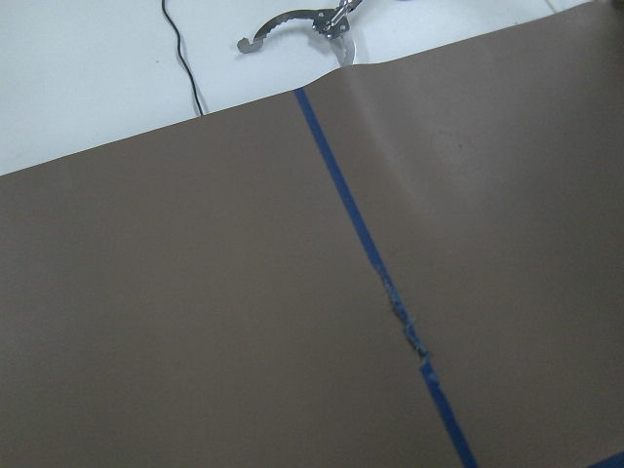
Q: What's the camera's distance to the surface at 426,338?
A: 36.2 centimeters.
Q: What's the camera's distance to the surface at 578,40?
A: 47.0 centimeters.
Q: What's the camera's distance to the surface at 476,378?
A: 35.0 centimeters.
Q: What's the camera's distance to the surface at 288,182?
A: 41.4 centimeters.
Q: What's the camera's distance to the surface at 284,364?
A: 35.6 centimeters.
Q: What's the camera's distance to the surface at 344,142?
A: 42.7 centimeters.
